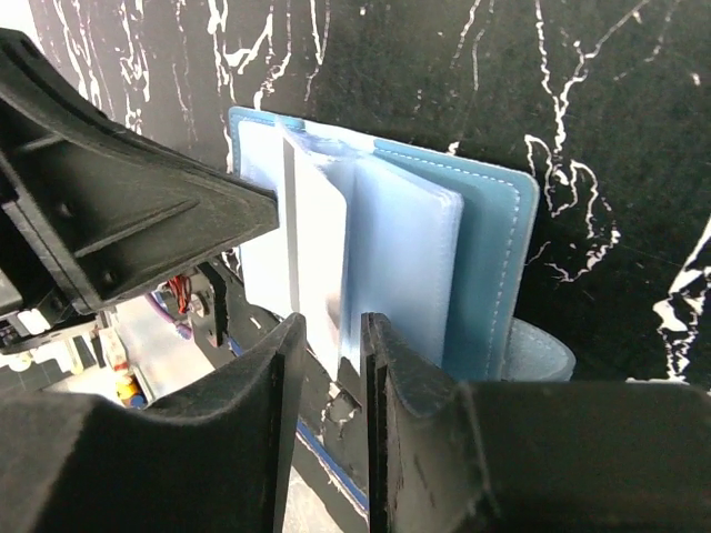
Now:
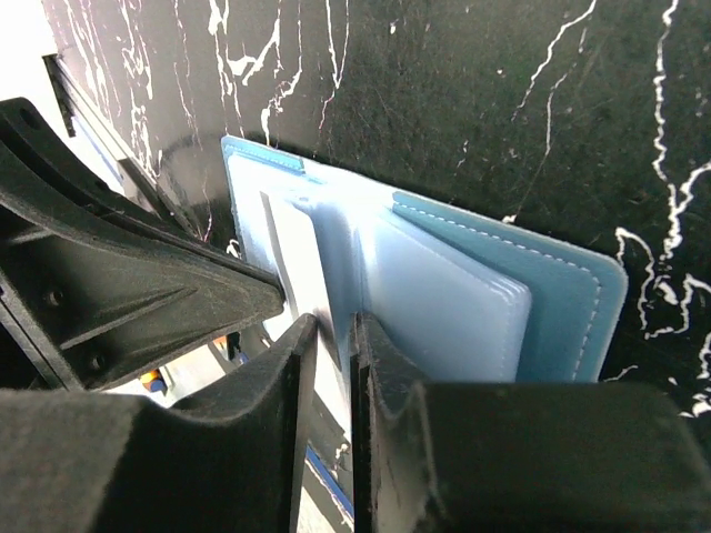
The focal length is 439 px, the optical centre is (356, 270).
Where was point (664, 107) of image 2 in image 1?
[545, 43]
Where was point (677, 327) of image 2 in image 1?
[570, 202]
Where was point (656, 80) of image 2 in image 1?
[537, 25]
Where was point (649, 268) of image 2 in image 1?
[548, 161]
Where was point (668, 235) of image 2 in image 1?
[557, 134]
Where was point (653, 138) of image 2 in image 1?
[540, 65]
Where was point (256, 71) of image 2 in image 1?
[250, 60]
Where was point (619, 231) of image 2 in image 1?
[527, 137]
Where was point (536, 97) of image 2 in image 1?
[465, 48]
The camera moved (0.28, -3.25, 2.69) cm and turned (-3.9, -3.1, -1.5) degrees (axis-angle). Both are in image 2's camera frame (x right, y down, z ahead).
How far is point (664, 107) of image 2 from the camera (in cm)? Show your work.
In image 1: (545, 43)
Lens distortion: small
Corrected for the turn = (545, 43) rotated by (3.9, 3.1, 1.5) degrees = (589, 3)
Shift in y = 3 - 107 = -104 px
Pixels from centre = 3 - 270 = -267 px
Depth = (focal length · move down - pixels from centre · move ahead) / shift = (439 · (-3.25) - (-267) · 2.69) / (-104) = (-1426.75 - (-718.23)) / (-104) = -708.52 / (-104) = 6.8 cm
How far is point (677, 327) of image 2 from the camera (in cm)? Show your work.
In image 1: (570, 202)
Lens distortion: small
Corrected for the turn = (570, 202) rotated by (3.9, 3.1, 1.5) degrees = (605, 175)
Shift in y = 175 - 327 = -152 px
Pixels from centre = 175 - 270 = -95 px
Depth = (focal length · move down - pixels from centre · move ahead) / shift = (439 · (-3.25) - (-95) · 2.69) / (-152) = (-1426.75 - (-255.55)) / (-152) = -1171.2 / (-152) = 7.7 cm
